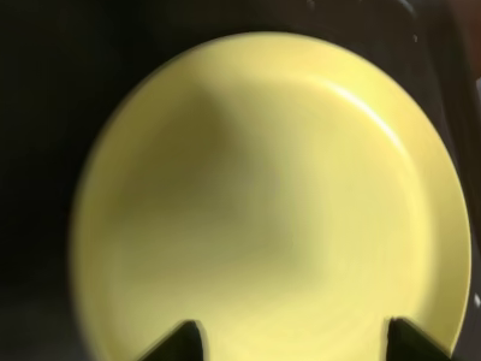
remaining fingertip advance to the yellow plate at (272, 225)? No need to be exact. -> Around 8 centimeters
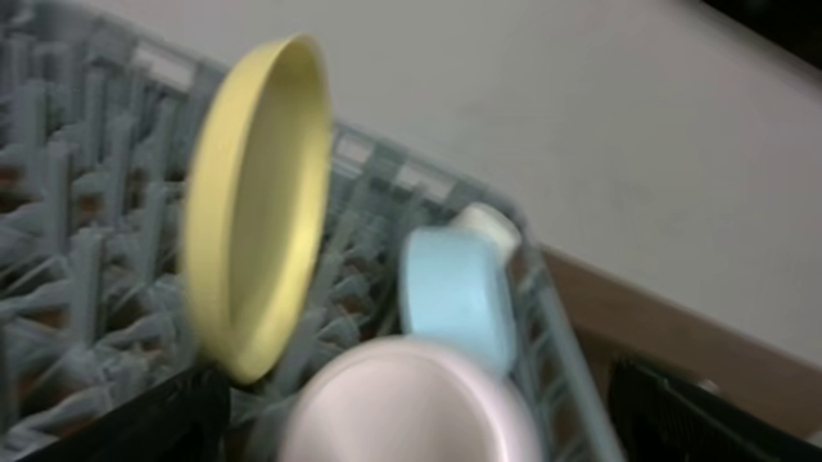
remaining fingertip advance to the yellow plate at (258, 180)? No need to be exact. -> Around 16 centimeters
